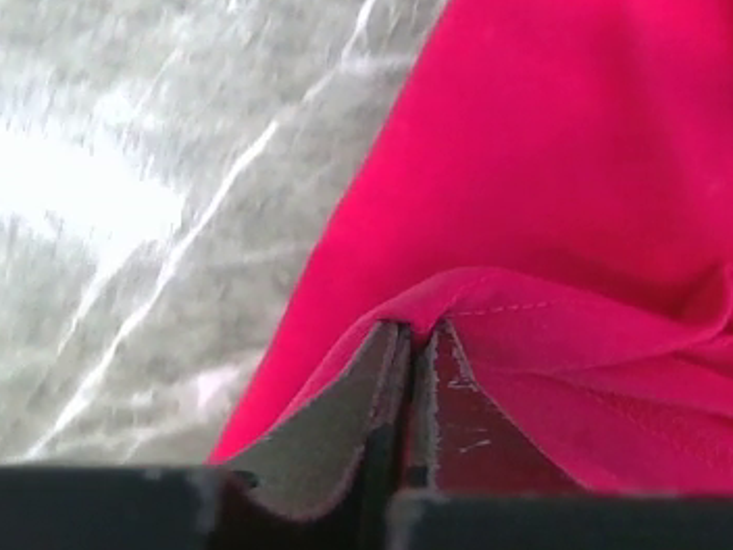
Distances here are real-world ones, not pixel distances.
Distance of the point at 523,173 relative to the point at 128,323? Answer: That's roughly 11.0 cm.
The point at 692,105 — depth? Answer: Roughly 19.5 cm.
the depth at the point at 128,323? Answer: Depth: 22.0 cm.
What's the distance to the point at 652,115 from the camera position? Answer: I'd estimate 19.6 cm.
